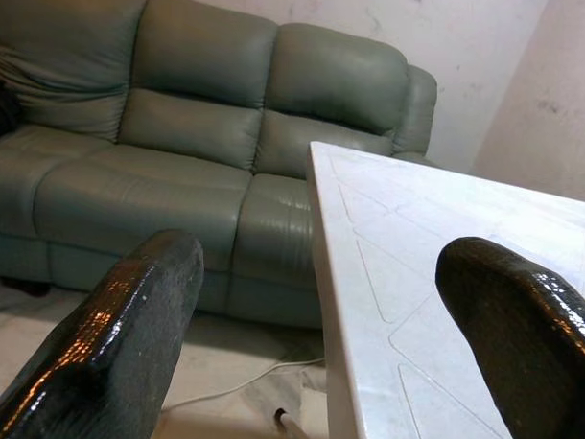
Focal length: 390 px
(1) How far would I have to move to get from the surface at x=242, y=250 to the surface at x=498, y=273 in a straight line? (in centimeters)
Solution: Roughly 96.1 centimeters.
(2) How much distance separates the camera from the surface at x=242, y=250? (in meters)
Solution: Roughly 1.022 meters.
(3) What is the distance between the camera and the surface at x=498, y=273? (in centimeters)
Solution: Roughly 7.9 centimeters.
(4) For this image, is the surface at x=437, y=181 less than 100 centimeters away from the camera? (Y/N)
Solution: Y.
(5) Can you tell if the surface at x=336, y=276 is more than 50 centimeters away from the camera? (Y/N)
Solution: N.
